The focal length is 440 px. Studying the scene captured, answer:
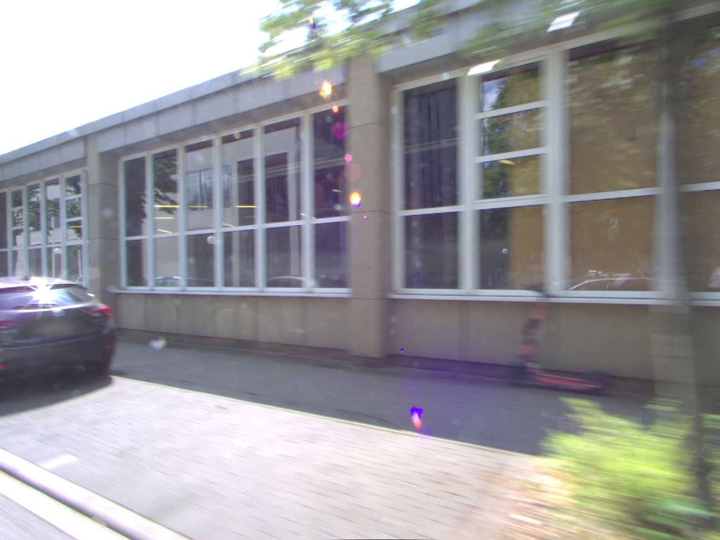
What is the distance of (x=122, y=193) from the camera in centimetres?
1109

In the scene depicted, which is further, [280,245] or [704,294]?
[280,245]

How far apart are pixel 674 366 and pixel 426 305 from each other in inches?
120

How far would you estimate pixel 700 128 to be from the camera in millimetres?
2046

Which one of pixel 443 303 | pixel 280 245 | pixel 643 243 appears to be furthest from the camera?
pixel 280 245

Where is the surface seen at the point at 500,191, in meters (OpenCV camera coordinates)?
(7.77, -4.13, 24.12)

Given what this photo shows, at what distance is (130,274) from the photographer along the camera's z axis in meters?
11.2

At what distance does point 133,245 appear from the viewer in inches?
449

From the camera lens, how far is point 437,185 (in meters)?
23.5

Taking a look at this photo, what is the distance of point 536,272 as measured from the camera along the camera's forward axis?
579 cm

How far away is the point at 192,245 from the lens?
9.69 m

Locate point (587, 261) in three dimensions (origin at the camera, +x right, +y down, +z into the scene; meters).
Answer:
(2.85, -0.10, 5.42)

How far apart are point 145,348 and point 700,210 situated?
362 inches

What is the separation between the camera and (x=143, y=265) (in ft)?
36.9

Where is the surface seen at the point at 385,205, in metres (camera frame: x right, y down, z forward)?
(0.39, -0.91, 6.54)

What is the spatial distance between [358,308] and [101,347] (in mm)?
3590

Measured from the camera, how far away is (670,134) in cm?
208

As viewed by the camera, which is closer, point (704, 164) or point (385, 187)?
point (704, 164)

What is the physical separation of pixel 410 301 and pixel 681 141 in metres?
4.63

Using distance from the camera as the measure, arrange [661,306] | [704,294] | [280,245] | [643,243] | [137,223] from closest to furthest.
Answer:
[704,294] < [661,306] < [643,243] < [280,245] < [137,223]

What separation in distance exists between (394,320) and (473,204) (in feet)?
6.55

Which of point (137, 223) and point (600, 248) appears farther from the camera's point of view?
point (137, 223)

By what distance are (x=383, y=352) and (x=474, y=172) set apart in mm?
2789
